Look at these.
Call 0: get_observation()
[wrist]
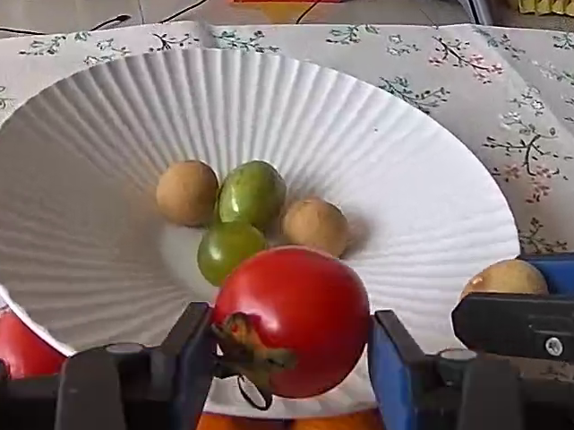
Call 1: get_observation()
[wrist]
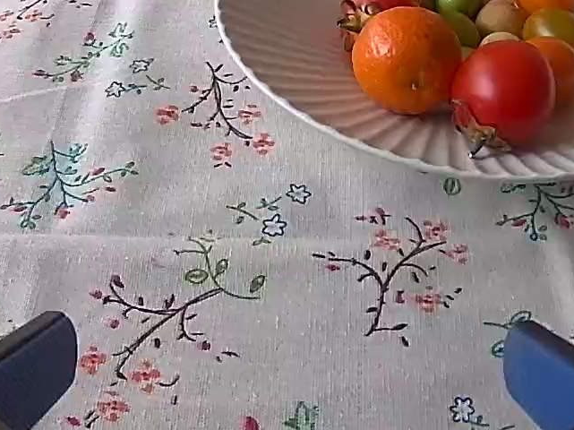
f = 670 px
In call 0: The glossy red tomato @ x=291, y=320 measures 1.4 in across.
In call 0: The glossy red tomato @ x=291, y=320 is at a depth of 5.5 in.
